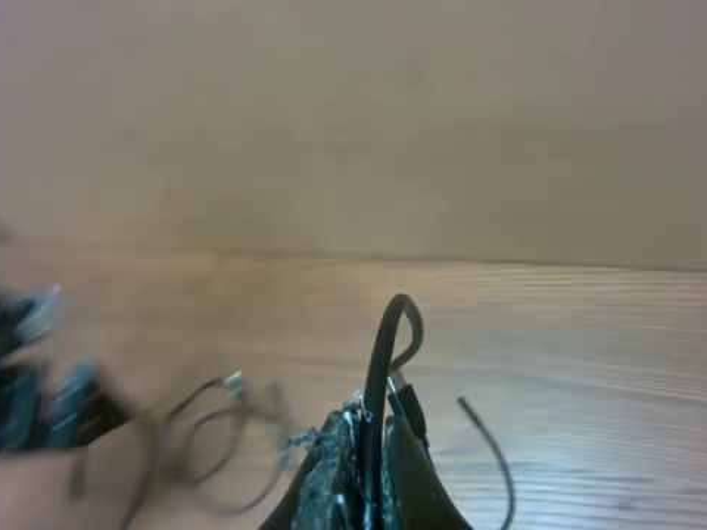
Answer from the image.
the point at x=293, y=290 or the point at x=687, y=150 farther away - the point at x=293, y=290
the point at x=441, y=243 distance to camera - 64.3 cm
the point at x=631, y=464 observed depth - 47.2 cm
